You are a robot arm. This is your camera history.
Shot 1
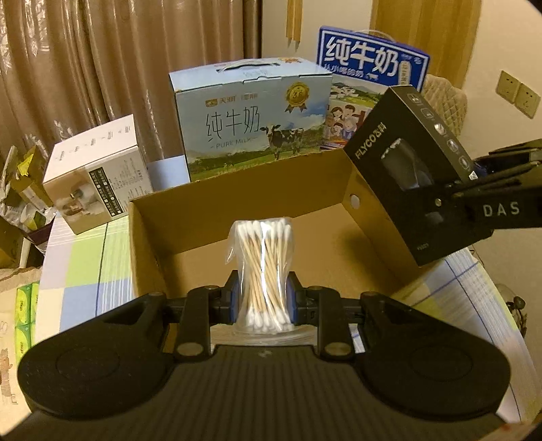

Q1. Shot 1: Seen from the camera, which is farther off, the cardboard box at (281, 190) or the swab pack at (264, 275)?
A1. The cardboard box.

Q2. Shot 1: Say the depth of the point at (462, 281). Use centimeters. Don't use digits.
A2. Thirty-four centimetres.

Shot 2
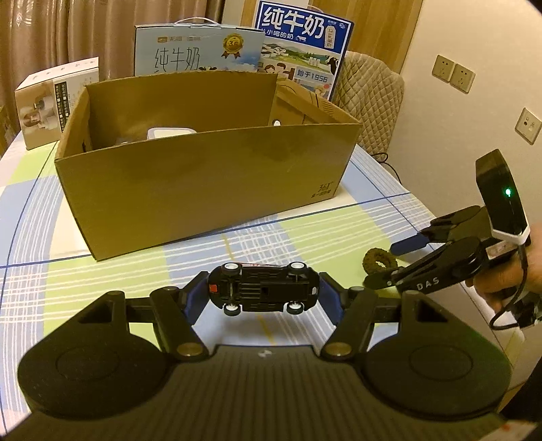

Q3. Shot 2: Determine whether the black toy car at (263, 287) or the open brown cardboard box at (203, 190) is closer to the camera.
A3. The black toy car.

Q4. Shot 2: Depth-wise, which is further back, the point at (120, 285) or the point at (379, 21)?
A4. The point at (379, 21).

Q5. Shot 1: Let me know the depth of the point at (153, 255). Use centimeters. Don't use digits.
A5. Thirty-one centimetres.

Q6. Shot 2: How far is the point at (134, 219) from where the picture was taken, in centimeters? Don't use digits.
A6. Twenty-two centimetres.

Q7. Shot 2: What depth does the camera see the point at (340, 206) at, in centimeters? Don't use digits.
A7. Thirty-seven centimetres.

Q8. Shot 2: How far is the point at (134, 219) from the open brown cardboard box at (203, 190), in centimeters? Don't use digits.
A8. Seven centimetres.

